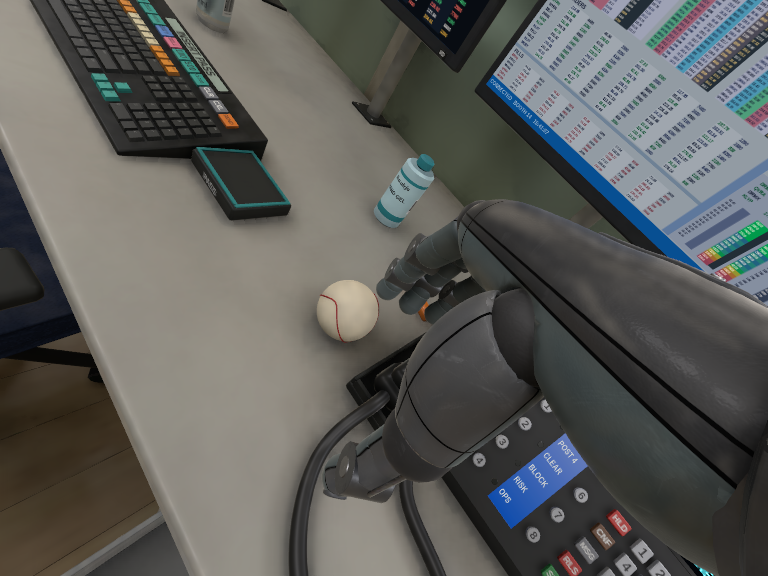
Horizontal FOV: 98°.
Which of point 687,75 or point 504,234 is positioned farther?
point 687,75

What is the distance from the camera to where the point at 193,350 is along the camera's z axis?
0.311 meters

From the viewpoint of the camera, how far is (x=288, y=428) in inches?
12.35

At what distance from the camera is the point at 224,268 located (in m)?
0.382

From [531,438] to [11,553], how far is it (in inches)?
38.41

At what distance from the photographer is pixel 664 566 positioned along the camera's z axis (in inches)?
12.56

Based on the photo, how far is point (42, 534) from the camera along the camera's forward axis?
2.194 feet

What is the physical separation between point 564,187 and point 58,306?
0.997 meters

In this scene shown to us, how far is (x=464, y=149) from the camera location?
88.9 cm

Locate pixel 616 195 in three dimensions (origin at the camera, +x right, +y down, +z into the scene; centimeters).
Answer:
(32.2, -12.8, 46.1)

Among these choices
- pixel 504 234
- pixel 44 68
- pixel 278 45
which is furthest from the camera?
pixel 278 45

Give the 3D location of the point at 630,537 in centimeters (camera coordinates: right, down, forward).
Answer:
(24.2, 24.5, 32.7)

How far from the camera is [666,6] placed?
0.389 meters

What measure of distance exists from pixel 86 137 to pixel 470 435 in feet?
1.716

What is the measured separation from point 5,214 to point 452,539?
84.7 cm

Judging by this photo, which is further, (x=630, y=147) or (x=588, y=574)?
(x=630, y=147)

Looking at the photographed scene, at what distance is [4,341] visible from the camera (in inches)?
19.38

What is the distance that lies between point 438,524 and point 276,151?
585 mm

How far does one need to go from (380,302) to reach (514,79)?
0.394 metres

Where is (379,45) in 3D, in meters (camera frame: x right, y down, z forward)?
(-0.013, -0.708, 0.974)

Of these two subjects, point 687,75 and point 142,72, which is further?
point 142,72

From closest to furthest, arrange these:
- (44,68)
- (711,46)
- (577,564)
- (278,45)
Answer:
(577,564)
(711,46)
(44,68)
(278,45)

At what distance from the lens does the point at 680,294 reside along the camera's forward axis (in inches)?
2.40
